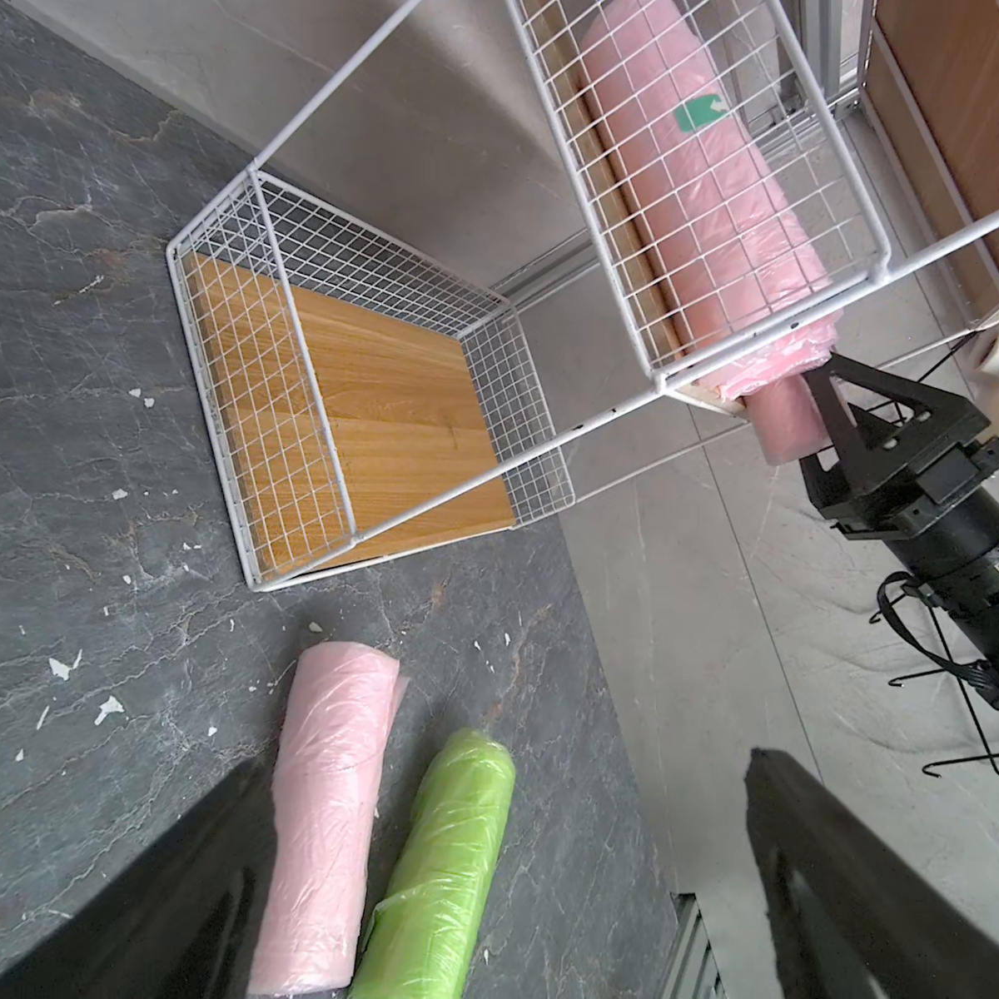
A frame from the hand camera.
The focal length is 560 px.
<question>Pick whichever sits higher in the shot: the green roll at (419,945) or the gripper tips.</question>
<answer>In the shot, the gripper tips appear higher than the green roll at (419,945).</answer>
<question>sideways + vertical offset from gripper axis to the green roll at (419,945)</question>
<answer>Go 4.7cm left and 22.5cm down.</answer>
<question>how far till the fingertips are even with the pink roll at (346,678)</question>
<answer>The pink roll at (346,678) is 14.9cm ahead.</answer>
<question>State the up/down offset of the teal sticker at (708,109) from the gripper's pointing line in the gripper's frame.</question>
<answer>The teal sticker at (708,109) is 10.9cm up.</answer>
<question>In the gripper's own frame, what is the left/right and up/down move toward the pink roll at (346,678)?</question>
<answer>Go 8.6cm left and 12.6cm down.</answer>
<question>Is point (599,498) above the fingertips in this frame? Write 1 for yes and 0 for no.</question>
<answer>1.</answer>
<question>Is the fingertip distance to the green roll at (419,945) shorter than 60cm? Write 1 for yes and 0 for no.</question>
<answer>1</answer>
